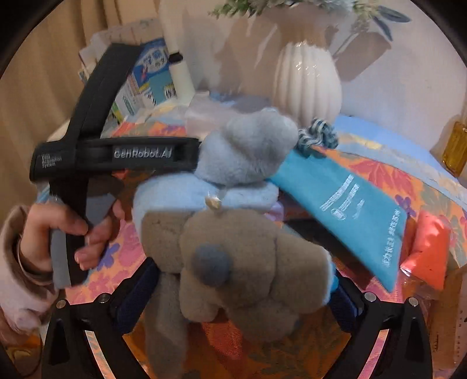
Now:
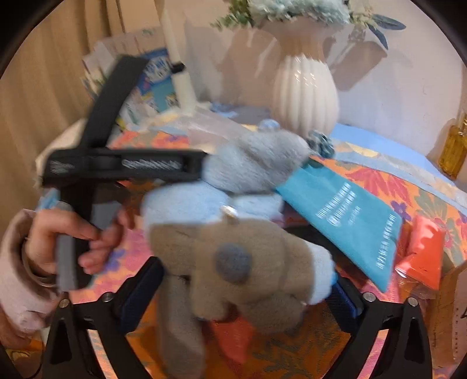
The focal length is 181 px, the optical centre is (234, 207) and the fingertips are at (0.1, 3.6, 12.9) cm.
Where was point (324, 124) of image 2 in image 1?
[326, 114]
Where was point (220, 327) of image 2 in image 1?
[216, 328]
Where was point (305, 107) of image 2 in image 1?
[307, 96]
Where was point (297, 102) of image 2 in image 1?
[298, 91]
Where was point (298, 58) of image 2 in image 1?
[299, 45]
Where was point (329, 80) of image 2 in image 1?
[332, 69]
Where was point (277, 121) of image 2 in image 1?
[276, 109]
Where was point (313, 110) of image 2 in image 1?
[315, 100]
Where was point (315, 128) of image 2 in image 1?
[316, 117]
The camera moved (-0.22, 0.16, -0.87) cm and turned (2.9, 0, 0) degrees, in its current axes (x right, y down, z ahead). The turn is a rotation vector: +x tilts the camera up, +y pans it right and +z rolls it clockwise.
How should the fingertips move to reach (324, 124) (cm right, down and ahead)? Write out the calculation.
In image 1: (326, 114)
Lens distortion: too large to triangulate
Estimated depth ~ 17.7 cm
Right of the camera ~ 10.6 cm
Down from the camera ~ -9.8 cm
Offset = (right, down, depth) - fingertips = (10.6, -9.8, 17.7) - (0.1, 3.6, 12.9) = (10.5, -13.4, 4.8) cm
Would closing now pinch that exact spot? no
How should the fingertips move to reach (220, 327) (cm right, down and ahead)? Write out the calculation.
In image 1: (216, 328)
Lens distortion: large, but it has little effect on this depth
With the camera's turn undone = (216, 328) rotated by (-2.9, 0, 0) degrees = (215, 342)
Disparity in y = 342 - 327 = 15 px
Pixels from centre = 342 - 207 = 135 px
Depth = (focal length * move down - pixels from centre * move ahead) / disparity = (181 * 0.16 - 135 * (-0.87)) / 15 = (28.96 - (-117.45)) / 15 = 146.41 / 15 = 9.8 cm
Right of the camera ~ -0.9 cm
Down from the camera ~ 7.9 cm
Offset = (right, down, depth) - fingertips = (-0.9, 7.9, 9.8) - (0.1, 3.6, 12.9) = (-1.0, 4.3, -3.1) cm
Would closing now pinch that exact spot? no
